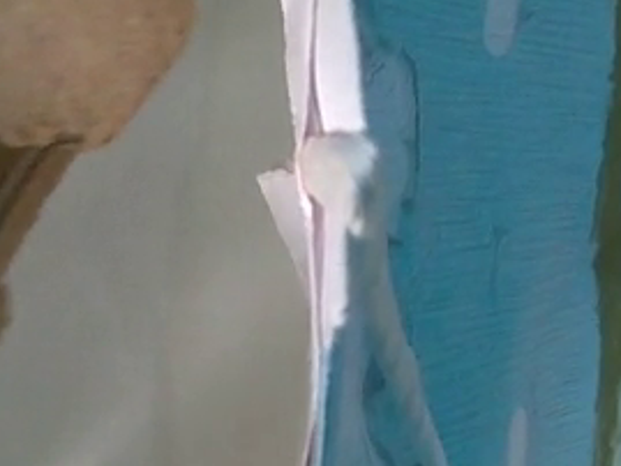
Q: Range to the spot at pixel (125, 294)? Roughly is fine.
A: 41 centimeters
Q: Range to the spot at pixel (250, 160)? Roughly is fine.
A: 40 centimeters
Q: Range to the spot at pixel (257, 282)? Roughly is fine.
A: 40 centimeters
